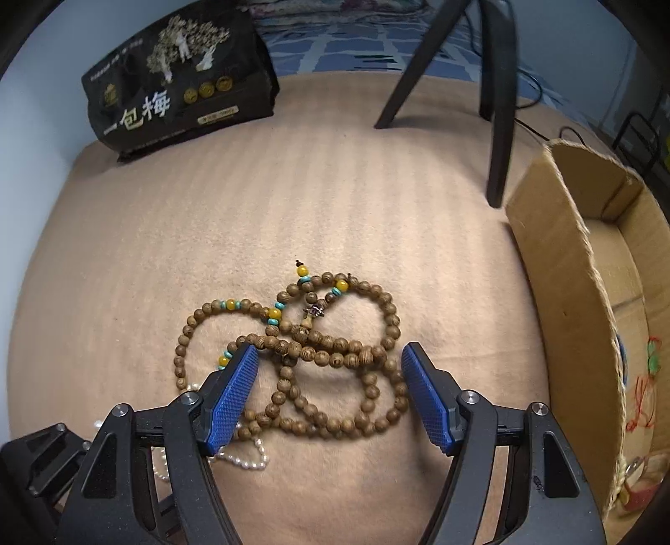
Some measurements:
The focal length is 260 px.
<question>How far from the camera would you say the point at (430, 222) is?</question>
<answer>It's 14.6 cm away.</answer>
<question>Compute the depth of the point at (150, 240) in camera coordinates.</question>
<answer>16.9 cm from the camera.</answer>
<question>Give me the range from the camera to the point at (508, 310).</question>
<answer>About 11.7 cm.</answer>
<question>Can you measure the point at (362, 334) to the point at (291, 114)?</question>
<answer>It comes to 21.8 cm.</answer>
